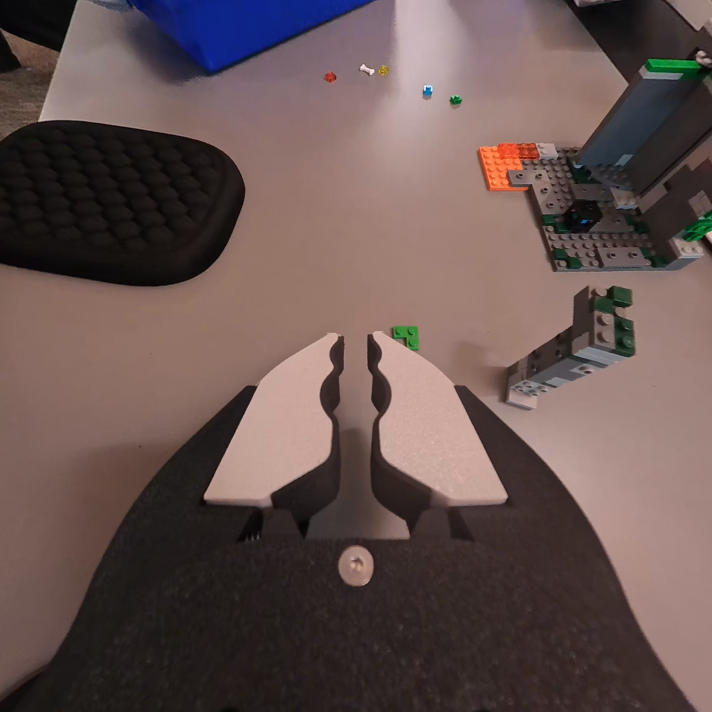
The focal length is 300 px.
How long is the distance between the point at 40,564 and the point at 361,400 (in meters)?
0.175

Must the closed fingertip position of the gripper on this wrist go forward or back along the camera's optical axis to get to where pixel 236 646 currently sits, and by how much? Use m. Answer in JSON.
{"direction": "back", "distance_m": 0.103}

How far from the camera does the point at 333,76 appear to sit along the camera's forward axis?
0.289m

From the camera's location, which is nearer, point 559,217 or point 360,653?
point 360,653

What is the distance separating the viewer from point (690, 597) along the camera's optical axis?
0.148 m

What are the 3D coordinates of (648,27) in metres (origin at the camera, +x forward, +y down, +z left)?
(0.349, -0.384, -0.342)

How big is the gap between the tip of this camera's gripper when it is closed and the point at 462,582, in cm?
10.8

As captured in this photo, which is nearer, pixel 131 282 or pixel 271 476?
pixel 271 476

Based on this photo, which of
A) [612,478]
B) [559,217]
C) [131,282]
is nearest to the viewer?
[612,478]

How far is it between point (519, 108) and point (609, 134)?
101 millimetres

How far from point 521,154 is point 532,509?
30.1 cm

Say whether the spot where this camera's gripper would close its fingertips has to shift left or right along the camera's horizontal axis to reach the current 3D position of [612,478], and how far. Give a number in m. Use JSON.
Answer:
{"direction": "right", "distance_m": 0.143}

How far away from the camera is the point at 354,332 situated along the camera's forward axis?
195 mm

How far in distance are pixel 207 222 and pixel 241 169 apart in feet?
0.247

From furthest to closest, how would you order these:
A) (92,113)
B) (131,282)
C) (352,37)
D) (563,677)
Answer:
(352,37) > (92,113) > (131,282) > (563,677)

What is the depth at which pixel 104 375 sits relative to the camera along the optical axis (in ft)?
0.583

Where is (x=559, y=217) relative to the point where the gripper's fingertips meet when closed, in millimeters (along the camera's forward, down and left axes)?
(87, -98, -157)

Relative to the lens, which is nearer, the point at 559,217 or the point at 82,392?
the point at 82,392

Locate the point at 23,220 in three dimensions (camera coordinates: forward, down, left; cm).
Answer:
(19.1, -8.7, 21.2)

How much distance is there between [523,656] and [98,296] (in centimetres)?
26.0

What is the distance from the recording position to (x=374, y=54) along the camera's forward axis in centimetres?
31.0

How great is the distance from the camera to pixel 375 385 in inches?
4.06

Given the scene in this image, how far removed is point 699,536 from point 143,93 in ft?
1.696

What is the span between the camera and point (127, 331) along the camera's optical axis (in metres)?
0.189

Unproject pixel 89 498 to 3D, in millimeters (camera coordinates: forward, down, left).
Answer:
(154, 73, 138)

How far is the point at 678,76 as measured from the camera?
190mm

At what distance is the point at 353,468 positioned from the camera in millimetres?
164
